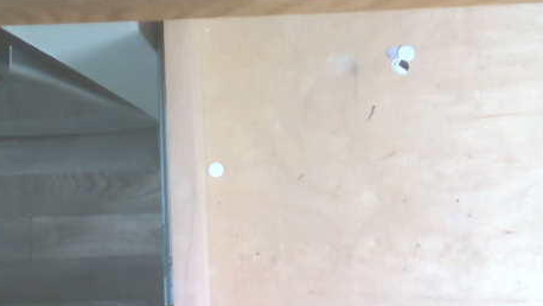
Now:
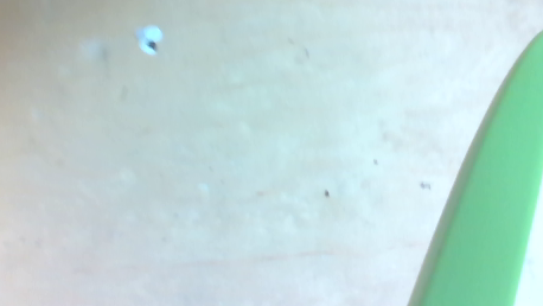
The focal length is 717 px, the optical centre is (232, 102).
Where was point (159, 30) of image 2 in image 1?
[413, 50]
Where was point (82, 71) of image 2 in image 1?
[330, 86]
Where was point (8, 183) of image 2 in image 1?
[246, 194]
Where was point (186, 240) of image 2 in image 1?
[427, 272]
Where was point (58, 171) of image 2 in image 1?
[298, 187]
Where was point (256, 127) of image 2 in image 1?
[508, 161]
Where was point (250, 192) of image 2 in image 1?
[498, 229]
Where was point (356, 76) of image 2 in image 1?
out of view
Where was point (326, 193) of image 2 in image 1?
out of view
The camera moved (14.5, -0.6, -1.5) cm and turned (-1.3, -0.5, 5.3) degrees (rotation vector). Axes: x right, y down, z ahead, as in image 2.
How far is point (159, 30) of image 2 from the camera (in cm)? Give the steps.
Same point in image 1: (413, 50)
Lens distortion: small
With the camera's turn undone = (413, 50) rotated by (1.3, 0.5, -5.3) degrees = (414, 17)
Disparity in x = 414 − 159 = 255 px
Pixels from centre = 414 − 232 = 182 px
Depth = (focal length × move right − pixels from centre × move ahead) ÷ disparity = (717 × 14.5 − 182 × (-1.5)) ÷ 255 = (10396.5 − (-273)) ÷ 255 = 10669.5 ÷ 255 = 41.8 cm
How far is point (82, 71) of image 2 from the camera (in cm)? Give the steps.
Same point in image 1: (330, 86)
Lens distortion: small
With the camera's turn undone = (330, 86) rotated by (1.3, 0.5, -5.3) degrees = (334, 60)
Disparity in x = 334 − 82 = 252 px
Pixels from centre = 334 − 232 = 102 px
Depth = (focal length × move right − pixels from centre × move ahead) ÷ disparity = (717 × 14.5 − 102 × (-1.5)) ÷ 252 = (10396.5 − (-153)) ÷ 252 = 10549.5 ÷ 252 = 41.9 cm
